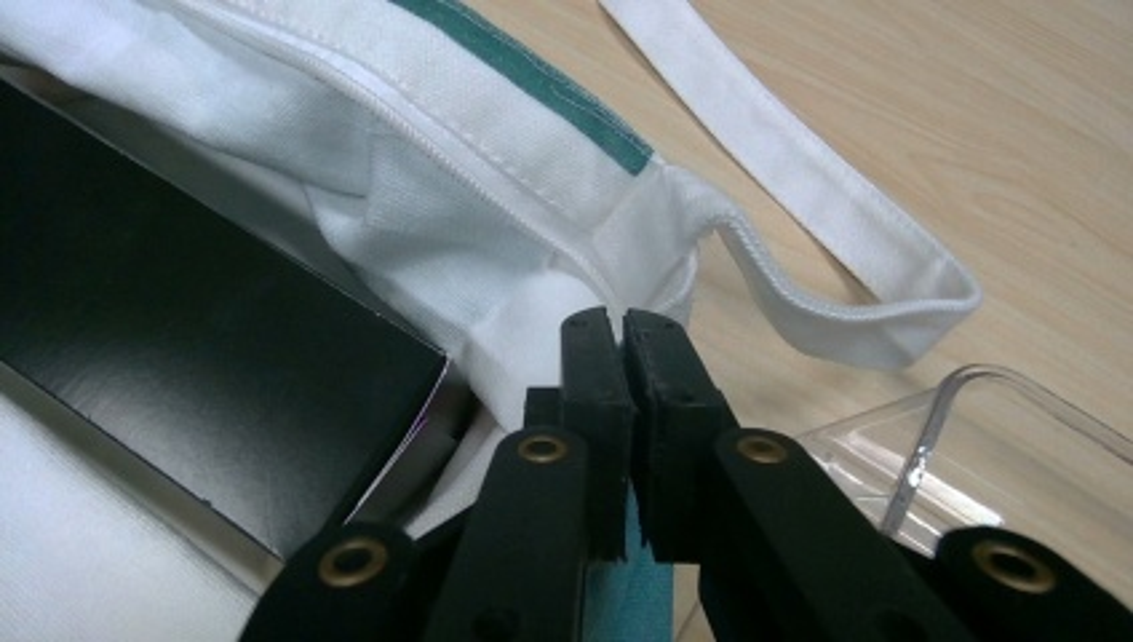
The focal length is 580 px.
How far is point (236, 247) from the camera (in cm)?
12.7
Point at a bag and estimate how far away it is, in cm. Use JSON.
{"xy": [498, 207], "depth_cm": 12.6}
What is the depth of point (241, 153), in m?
0.15
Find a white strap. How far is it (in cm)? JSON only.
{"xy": [923, 287], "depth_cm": 18.6}
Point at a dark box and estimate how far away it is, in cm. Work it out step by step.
Pixel: (260, 386)
Edges: (101, 427), (228, 222)
Apparent size = sqrt((228 - 101)**2 + (427 - 222)**2) = 241 px
Actual size ~ 4.8 cm
Depth = focal length * actual size / apparent size = 580 * 4.8 / 241 = 11.6 cm
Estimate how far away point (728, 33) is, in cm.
23.1
